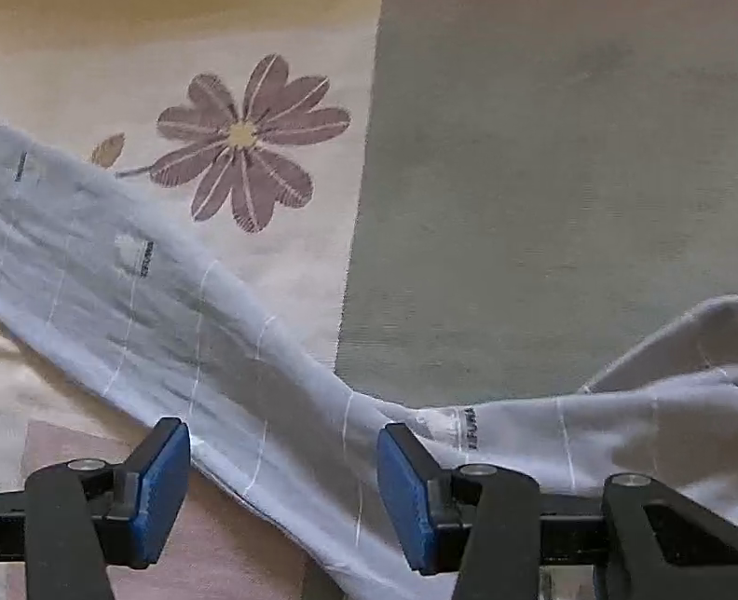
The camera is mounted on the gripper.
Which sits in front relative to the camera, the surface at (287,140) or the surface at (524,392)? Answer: the surface at (524,392)
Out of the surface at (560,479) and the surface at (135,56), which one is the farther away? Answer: the surface at (135,56)
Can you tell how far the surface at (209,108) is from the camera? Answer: approx. 36.7 centimetres
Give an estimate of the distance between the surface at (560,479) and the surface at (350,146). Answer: approx. 18.8 centimetres
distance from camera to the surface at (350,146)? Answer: approx. 34.3 centimetres
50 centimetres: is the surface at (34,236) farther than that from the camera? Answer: no
